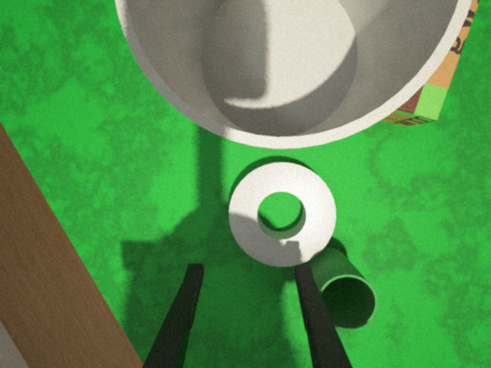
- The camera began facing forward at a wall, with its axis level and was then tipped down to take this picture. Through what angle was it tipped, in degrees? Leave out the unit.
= 82
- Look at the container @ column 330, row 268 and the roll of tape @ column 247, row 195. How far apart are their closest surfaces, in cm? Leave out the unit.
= 0.4
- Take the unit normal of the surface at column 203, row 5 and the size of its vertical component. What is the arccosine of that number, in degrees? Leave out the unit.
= 84
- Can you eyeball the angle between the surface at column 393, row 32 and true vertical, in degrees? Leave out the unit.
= 3
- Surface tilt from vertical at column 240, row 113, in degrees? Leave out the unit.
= 90
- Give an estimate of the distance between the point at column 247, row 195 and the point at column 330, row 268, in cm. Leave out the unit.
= 6.6
